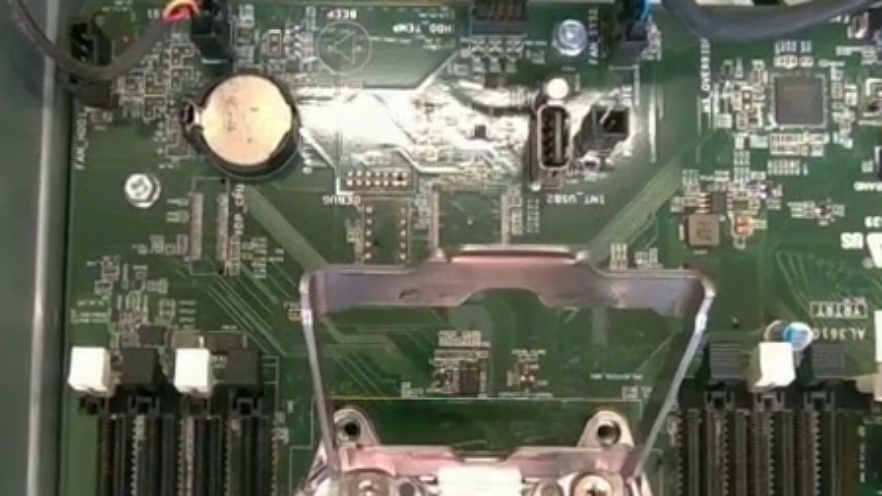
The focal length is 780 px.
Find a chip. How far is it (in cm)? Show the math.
Location: (796, 93)
Edges: (774, 100), (823, 100)
Size in the image = 823 - 774 = 49 px
Physical size: about 1.1 cm
Distance = focal length * physical size / size in the image = 780 * 1.1 / 49 = 17.5 cm
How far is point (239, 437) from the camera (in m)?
0.166
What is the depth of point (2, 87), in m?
0.150
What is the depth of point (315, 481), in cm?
16.6
